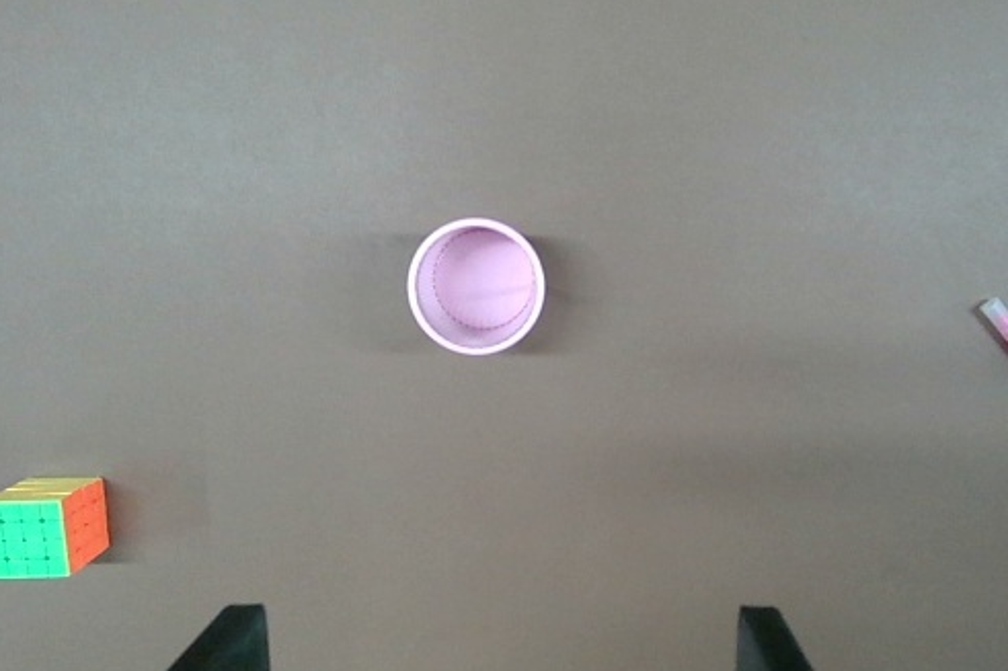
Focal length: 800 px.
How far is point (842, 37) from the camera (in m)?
0.602
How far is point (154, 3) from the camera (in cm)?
57.9
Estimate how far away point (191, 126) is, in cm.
59.3
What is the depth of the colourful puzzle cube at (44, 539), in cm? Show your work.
Real size ≈ 7.5 cm
Opposite edges: (44, 479), (44, 577)
Apparent size = 577 - 479 = 98 px
Depth = focal length · real size / apparent size = 800 · 7.5 / 98 = 61.2 cm
